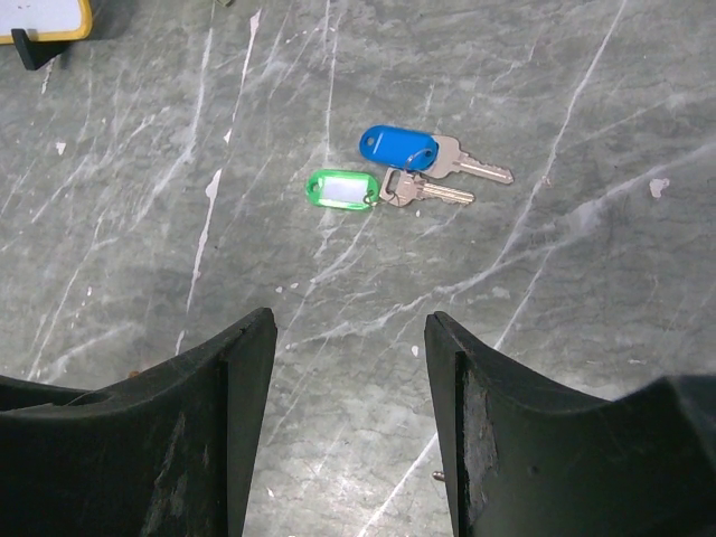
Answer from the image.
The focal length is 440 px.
Operator: Fingertips to the blue-tagged key located at x=397, y=147: how far? Give it in cm.
Robot: about 13.3 cm
Operator: The gripper tips — how far from the green-tagged key located at x=344, y=188? Give it in cm.
Robot: about 12.9 cm
